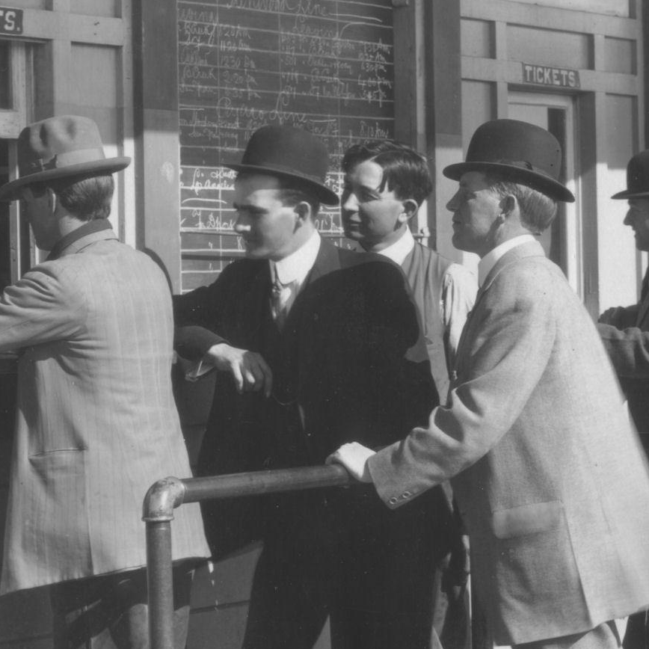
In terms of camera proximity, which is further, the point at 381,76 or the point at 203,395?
the point at 381,76

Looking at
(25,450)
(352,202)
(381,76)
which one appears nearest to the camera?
(25,450)

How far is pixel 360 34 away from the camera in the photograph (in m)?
7.59

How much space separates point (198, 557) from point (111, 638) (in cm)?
33

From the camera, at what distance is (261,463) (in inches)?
221

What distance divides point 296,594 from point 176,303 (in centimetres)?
92

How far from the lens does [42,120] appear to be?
541 cm

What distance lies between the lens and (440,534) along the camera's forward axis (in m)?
5.68

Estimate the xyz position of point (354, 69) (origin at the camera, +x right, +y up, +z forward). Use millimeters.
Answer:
(110, 952, 7560)

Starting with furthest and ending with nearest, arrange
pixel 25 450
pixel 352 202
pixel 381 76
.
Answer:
1. pixel 381 76
2. pixel 352 202
3. pixel 25 450

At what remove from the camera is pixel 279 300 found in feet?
18.3

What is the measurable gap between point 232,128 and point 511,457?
8.15ft

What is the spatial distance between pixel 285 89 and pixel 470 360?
102 inches

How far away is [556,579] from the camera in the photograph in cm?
481

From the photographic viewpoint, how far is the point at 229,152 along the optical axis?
6996 millimetres

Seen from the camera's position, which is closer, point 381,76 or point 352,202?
point 352,202

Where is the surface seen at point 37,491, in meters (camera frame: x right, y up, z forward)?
(-0.71, -0.41, 4.95)

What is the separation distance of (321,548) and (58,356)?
1017 mm

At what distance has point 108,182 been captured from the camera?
510 centimetres

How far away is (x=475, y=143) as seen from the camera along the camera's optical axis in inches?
202

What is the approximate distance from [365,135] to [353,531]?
2.43 m

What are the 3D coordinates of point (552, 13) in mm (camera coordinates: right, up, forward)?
(951, 1305, 8530)

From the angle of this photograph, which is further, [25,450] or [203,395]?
[203,395]
